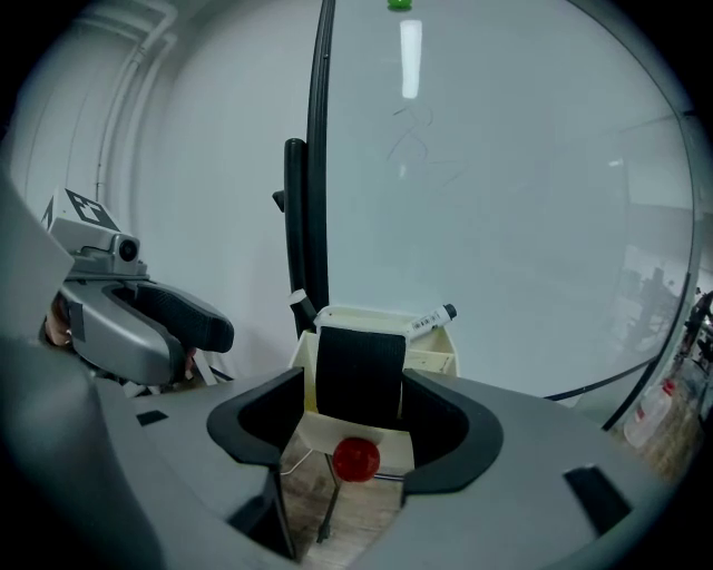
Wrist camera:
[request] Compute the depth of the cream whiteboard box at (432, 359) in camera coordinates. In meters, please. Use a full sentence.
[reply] The depth of the cream whiteboard box at (432, 359) is 0.111 meters.
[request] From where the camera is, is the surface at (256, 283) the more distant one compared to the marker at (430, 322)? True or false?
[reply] True.
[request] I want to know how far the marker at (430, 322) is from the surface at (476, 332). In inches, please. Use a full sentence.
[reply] From the marker at (430, 322) to the surface at (476, 332) it is 2.4 inches.
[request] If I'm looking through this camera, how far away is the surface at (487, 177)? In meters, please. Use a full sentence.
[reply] The depth of the surface at (487, 177) is 0.106 meters.
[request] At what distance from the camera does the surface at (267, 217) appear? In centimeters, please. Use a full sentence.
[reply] Seen from the camera, the surface at (267, 217) lies at a depth of 17.4 centimeters.
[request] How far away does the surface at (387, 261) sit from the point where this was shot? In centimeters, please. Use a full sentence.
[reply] The distance between the lens and the surface at (387, 261) is 15.0 centimeters.
